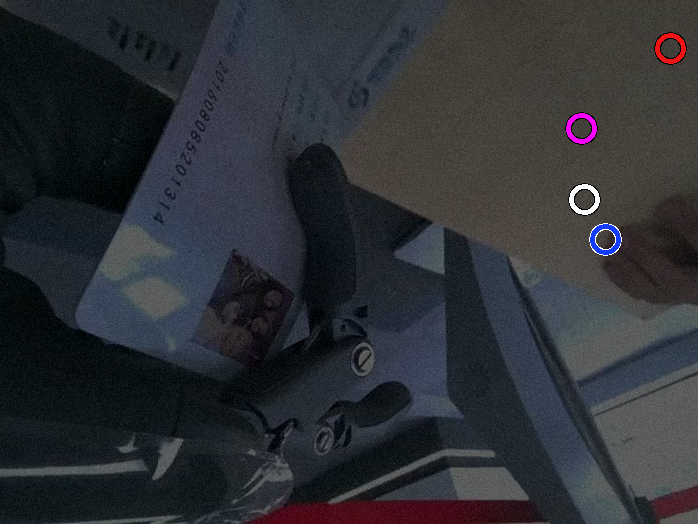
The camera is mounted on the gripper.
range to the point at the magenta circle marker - 0.260 m
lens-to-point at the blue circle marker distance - 0.367 m
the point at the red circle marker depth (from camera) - 0.230 m
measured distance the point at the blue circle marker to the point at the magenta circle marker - 0.140 m
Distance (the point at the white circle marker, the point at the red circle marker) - 0.104 m
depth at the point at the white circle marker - 0.315 m
